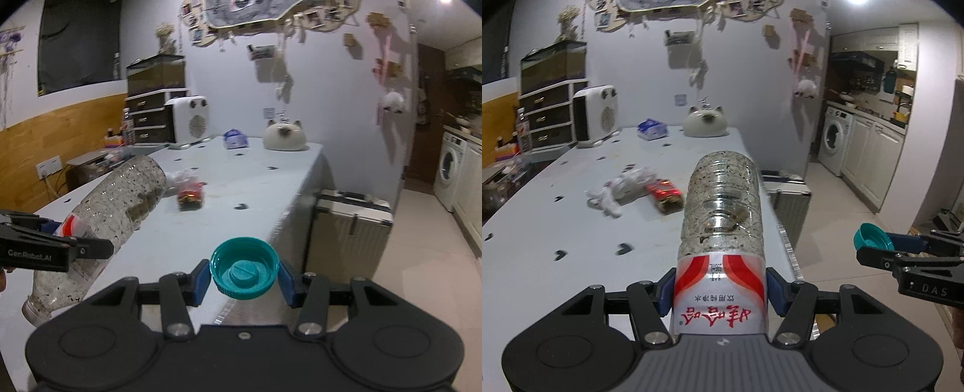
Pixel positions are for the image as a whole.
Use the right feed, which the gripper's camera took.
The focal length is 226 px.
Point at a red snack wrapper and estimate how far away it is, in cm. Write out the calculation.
Location: (666, 194)
Endpoints: (653, 202), (679, 190)
Size in the image = √((679 − 653)² + (202 − 190)²) = 29 px
True size ≈ 5.5 cm
Distance = focal length × true size ÷ size in the image = 226 × 5.5 ÷ 29 = 42.9 cm
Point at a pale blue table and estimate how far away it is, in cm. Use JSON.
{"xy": [542, 226], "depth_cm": 34.5}
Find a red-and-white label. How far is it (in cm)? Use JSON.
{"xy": [720, 290], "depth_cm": 10.8}
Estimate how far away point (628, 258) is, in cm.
30.8
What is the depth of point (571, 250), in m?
0.305
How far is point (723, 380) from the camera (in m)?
0.043
